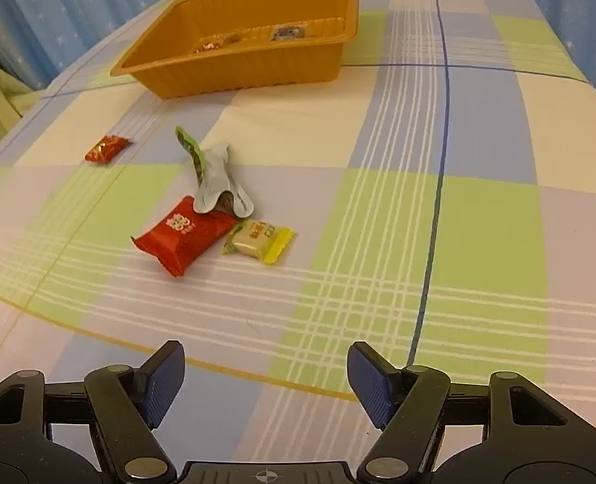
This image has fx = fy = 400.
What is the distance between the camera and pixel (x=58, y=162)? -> ~16.6 inches
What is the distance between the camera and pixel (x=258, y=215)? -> ~11.8 inches
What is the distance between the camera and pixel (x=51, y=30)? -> ~41.4 inches
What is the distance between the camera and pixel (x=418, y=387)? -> ~3.3 inches
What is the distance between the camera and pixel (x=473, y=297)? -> ~8.8 inches
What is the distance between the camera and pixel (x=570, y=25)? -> ~26.6 inches
